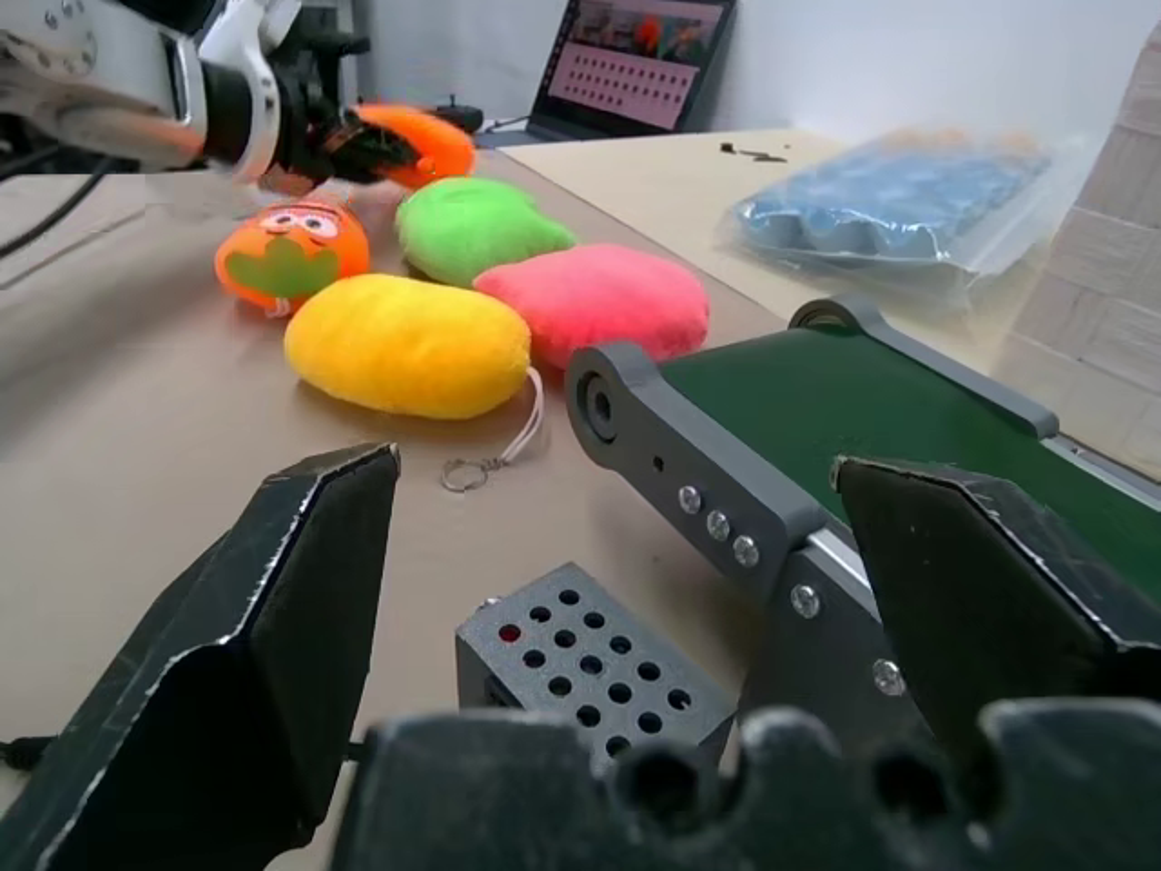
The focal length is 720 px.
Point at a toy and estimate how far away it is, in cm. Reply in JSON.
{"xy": [292, 249], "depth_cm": 34.5}
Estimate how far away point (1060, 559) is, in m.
0.06
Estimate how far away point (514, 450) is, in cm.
29.8
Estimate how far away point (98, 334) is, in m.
0.36
